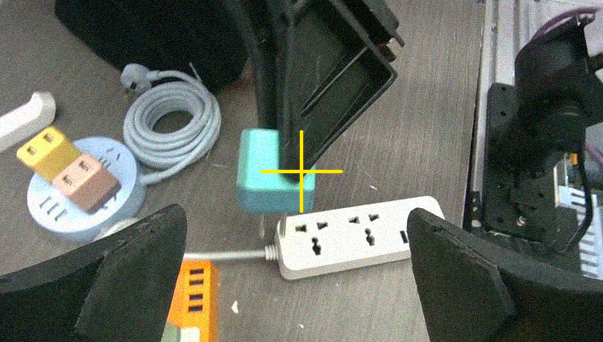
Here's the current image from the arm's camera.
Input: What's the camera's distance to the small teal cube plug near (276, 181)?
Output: 7.8 inches
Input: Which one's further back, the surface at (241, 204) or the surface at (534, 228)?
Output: the surface at (534, 228)
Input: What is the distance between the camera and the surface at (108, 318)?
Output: 3.5 inches
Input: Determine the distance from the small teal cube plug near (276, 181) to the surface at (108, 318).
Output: 4.6 inches
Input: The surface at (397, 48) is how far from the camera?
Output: 7.8 inches
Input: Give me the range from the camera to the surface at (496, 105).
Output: 17.2 inches
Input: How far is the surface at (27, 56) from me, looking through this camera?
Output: 19.6 inches
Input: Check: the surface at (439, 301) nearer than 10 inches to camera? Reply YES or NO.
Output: YES
